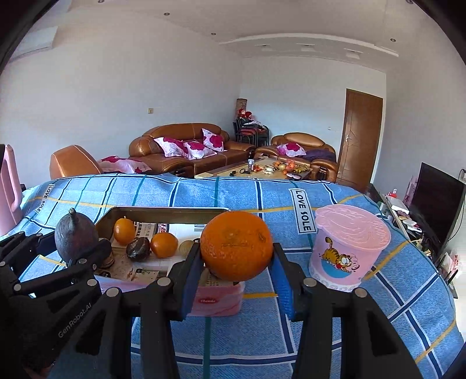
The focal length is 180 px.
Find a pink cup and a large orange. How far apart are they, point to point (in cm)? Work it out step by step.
Pink cup: at (351, 237), depth ≈ 15.5 cm
Large orange: at (236, 247), depth ≈ 9.6 cm
Gap in the image plane ≈ 12.2 cm
Depth gap = 15.5 − 9.6 = 5.9 cm
Distance = √(gap in the image plane² + depth gap²) = √(12.2² + 5.9²) = 13.6 cm
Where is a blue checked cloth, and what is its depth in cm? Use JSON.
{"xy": [256, 342], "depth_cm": 12.8}
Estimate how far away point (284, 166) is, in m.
1.826
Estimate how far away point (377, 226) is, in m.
0.168
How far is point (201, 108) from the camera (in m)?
3.147
